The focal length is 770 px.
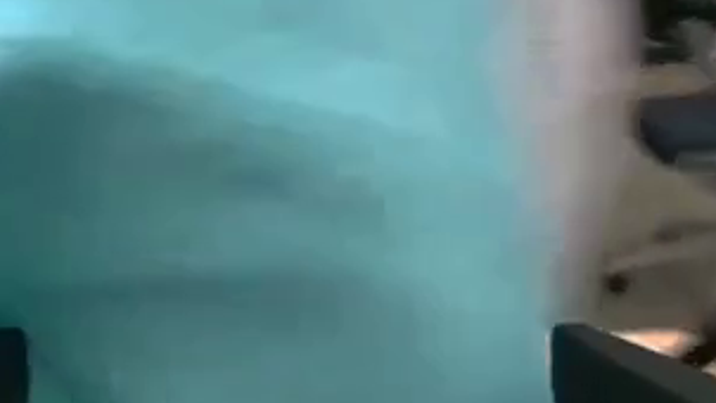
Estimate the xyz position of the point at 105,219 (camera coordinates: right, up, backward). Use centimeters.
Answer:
(-3.5, -0.2, -10.2)

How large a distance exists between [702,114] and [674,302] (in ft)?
1.92

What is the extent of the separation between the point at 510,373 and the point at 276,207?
44mm

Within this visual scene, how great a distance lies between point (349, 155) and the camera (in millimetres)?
113

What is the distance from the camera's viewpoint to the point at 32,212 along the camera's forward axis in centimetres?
9.9

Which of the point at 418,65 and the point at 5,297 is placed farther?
the point at 418,65

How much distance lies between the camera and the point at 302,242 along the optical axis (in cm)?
11.0

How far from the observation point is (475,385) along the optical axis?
0.385ft

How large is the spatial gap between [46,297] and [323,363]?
1.58 inches

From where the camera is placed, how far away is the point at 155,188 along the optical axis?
104 mm

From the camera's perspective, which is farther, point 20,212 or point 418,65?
point 418,65

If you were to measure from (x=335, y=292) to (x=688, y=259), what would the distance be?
292.6 cm

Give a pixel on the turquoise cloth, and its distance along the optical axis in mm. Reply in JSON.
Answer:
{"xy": [179, 224], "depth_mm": 105}

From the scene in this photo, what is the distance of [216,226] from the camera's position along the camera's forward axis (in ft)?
0.35

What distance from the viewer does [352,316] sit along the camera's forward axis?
0.11 m

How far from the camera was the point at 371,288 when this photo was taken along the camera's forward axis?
11.2 cm

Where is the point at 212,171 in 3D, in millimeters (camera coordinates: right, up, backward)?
(-21, 4, -107)
